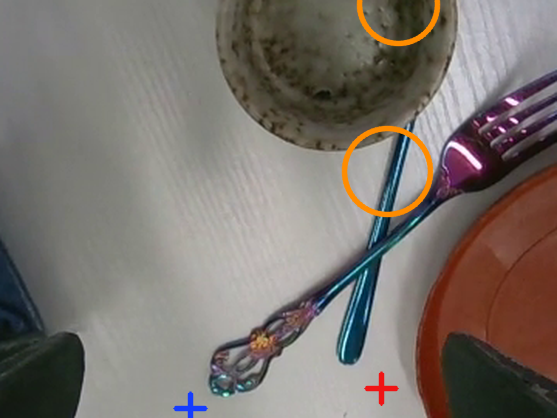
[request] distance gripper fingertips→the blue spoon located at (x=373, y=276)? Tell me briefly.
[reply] The blue spoon located at (x=373, y=276) is 11.4 centimetres away.
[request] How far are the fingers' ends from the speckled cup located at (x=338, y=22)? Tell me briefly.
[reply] About 12.3 centimetres.
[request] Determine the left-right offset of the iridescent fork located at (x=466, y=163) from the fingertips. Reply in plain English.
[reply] 7.7 centimetres to the right to line up with the iridescent fork located at (x=466, y=163).
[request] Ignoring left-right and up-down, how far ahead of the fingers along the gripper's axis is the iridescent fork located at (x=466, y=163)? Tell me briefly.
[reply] Looks like 9.7 centimetres.
